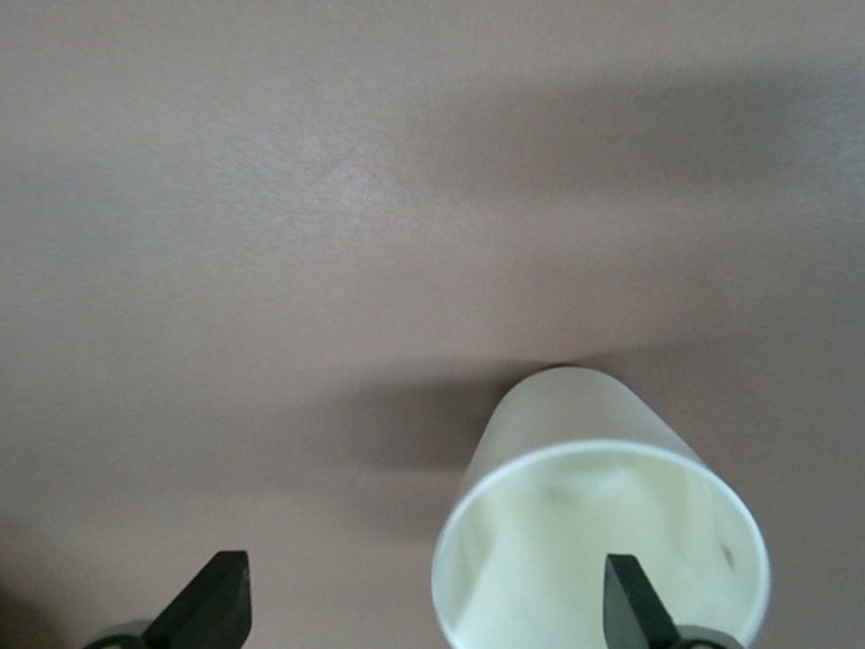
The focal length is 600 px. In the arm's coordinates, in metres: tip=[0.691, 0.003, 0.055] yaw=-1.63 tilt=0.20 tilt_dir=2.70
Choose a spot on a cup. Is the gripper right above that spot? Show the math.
Cup: at (578, 477)
Going straight down, the gripper lands at: (449, 478)
Offset right in the image ≈ 0.048 m
Offset up in the image ≈ 0.003 m
Image right, in the arm's axes = (cos(yaw), sin(yaw)) = (cos(-1.63), sin(-1.63)) = (-0.059, -0.998)
Image up, in the arm's axes = (-sin(yaw), cos(yaw)) = (0.998, -0.059)
Move = offset right × image right + offset up × image up = 0.048 × (-0.059, -0.998) + 0.003 × (0.998, -0.059) = (0.000, -0.048) m
New position = tip + move = (0.691, 0.003) + (0.000, -0.048) = (0.691, -0.045) m
Length of the move = √(0.000² + (-0.048)²) = 0.048 m
Lined up (within 0.02 m)? 0.048 ≥ 0.02, so no
